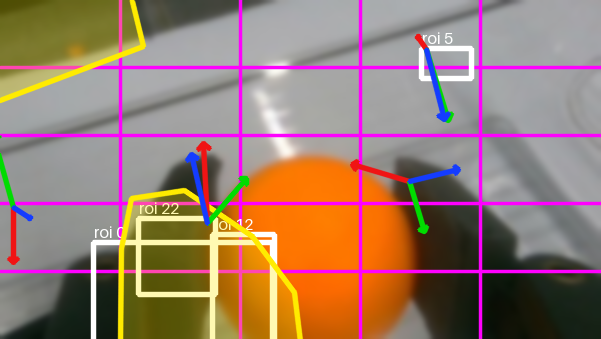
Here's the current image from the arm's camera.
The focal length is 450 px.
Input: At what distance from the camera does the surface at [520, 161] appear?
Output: 0.205 m
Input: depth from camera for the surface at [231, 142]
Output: 0.203 m
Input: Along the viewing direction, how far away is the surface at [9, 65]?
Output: 1.052 m
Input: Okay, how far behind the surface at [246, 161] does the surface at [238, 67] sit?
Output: 0.036 m
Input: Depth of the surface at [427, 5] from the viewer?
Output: 0.264 m
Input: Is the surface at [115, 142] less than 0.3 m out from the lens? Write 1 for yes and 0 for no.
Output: 1
